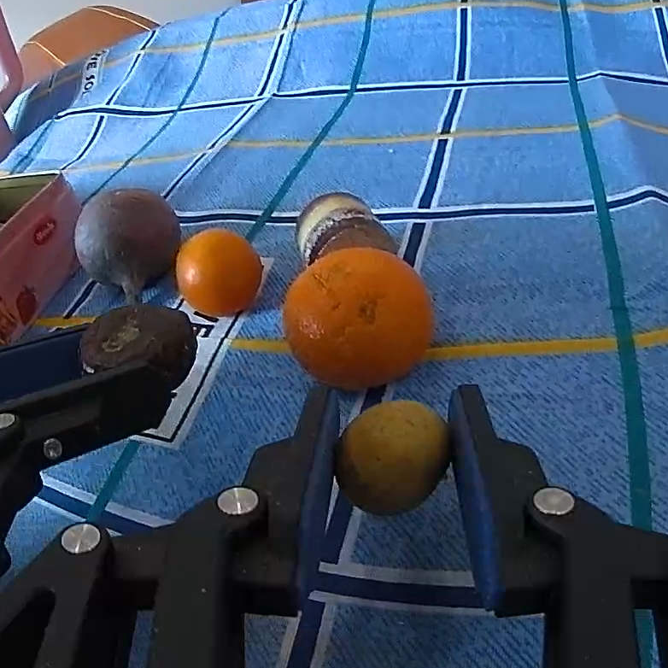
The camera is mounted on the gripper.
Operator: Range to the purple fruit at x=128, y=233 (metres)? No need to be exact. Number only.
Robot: 0.20
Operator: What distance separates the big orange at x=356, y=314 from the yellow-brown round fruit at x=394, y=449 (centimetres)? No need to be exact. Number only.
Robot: 5
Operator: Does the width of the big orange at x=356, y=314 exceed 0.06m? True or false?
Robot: False
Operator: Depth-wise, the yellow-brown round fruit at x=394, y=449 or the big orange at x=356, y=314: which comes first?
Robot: yellow-brown round fruit
